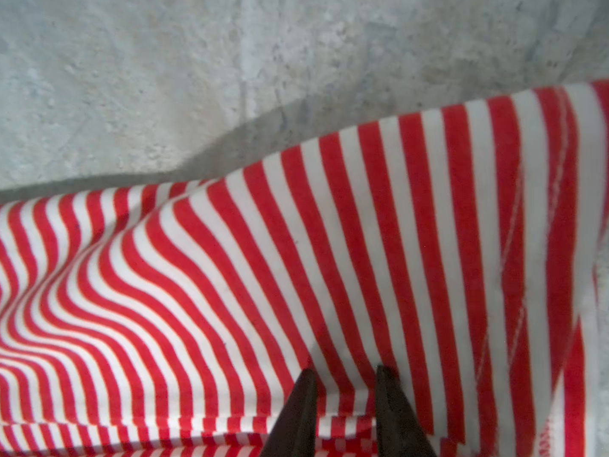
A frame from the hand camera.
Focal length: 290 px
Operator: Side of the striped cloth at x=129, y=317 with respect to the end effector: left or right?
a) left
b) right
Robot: a
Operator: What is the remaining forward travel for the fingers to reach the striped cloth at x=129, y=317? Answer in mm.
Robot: 11 mm
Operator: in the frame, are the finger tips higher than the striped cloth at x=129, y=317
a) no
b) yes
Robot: a
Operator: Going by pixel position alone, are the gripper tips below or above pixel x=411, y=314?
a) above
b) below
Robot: b
